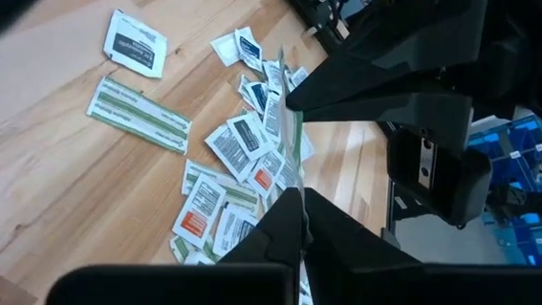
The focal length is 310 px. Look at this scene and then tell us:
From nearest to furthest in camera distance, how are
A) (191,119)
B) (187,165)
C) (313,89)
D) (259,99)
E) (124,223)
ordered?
1. (313,89)
2. (124,223)
3. (187,165)
4. (191,119)
5. (259,99)

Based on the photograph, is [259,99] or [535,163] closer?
[259,99]

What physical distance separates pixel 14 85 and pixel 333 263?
23.8 centimetres

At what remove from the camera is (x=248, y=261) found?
0.192ft

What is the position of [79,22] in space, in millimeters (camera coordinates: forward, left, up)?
(251, 157, 107)

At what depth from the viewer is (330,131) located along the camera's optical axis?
49.9cm

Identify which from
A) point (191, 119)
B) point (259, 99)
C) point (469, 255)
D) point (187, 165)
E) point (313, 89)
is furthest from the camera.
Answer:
point (469, 255)

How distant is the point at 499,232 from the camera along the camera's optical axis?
457.5 cm

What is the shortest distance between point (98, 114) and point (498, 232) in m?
5.755

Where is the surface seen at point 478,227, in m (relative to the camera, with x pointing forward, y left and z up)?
(4.286, -2.902, -1.043)

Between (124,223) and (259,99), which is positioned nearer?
(124,223)

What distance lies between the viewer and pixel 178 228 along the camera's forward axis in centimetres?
25.2

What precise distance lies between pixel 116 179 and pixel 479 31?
0.235 metres

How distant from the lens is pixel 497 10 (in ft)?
0.411

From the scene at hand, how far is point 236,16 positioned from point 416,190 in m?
0.336

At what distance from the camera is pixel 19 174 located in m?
0.189

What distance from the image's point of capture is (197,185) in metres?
0.279

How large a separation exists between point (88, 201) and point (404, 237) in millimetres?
2694

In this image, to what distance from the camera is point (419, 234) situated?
2.752 metres

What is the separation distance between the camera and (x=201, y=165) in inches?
11.46

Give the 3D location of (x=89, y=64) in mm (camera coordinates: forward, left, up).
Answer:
(245, 145, 70)

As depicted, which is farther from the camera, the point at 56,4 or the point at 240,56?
the point at 240,56

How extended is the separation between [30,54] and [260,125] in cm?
22.3
